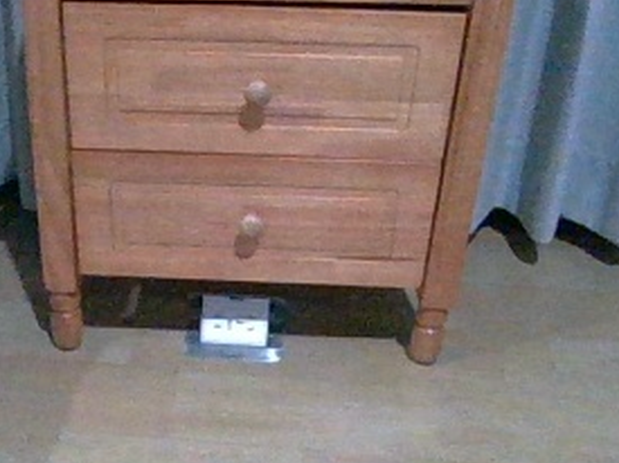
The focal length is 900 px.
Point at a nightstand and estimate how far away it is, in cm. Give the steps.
Pixel: (266, 55)
Endpoints: (30, 95), (489, 115)
Apparent size = √((489 - 30)² + (115 - 95)²) = 459 px
True size ≈ 43.9 cm
Distance = focal length × true size / apparent size = 900 × 43.9 / 459 = 86.1 cm
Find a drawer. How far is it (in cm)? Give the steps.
Pixel: (165, 77)
Endpoints: (68, 75), (453, 88)
Apparent size = √((453 - 68)² + (88 - 75)²) = 385 px
True size ≈ 36.6 cm
Distance = focal length × true size / apparent size = 900 × 36.6 / 385 = 85.6 cm
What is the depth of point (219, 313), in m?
1.08
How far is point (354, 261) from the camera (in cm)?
93.8
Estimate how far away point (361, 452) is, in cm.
90.5
